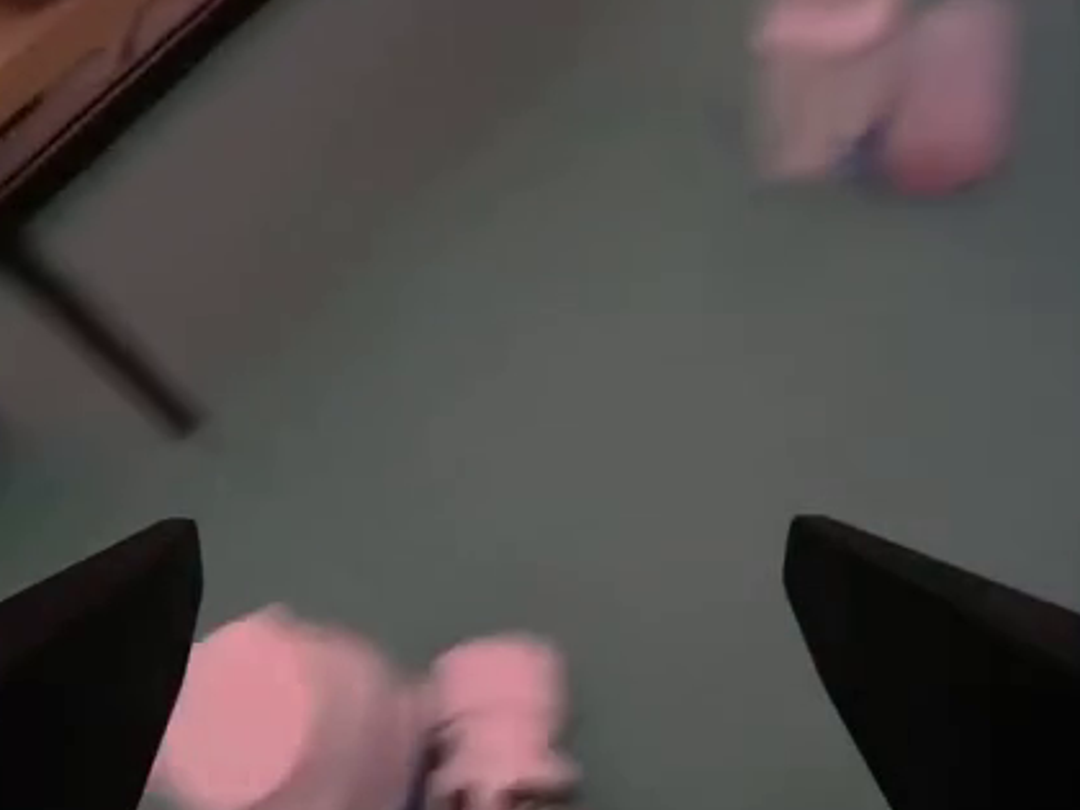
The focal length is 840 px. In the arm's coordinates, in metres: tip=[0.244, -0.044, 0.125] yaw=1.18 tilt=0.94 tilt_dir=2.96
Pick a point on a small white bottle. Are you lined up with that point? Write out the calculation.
Small white bottle: at (502, 790)
Spot straight below the gripper: (609, 752)
Error right in the picture ≈ -0.024 m
Error up in the picture ≈ -0.013 m
Picture right, in the arm's axes = (cos(yaw), sin(yaw)) = (cos(1.18), sin(1.18)) = (0.381, 0.925)
Picture up, in the arm's axes = (-sin(yaw), cos(yaw)) = (-0.925, 0.381)
Move = error right × picture right + error up × picture up = -0.024 × (0.381, 0.925) + (-0.013) × (-0.925, 0.381) = (0.003, -0.027) m
Target = tip + move = (0.244, -0.044) + (0.003, -0.027) = (0.247, -0.071) m
Distance to move = √(0.003² + (-0.027)²) = 0.027 m
Lined up (within 0.02 m)? 0.027 ≥ 0.02, so no
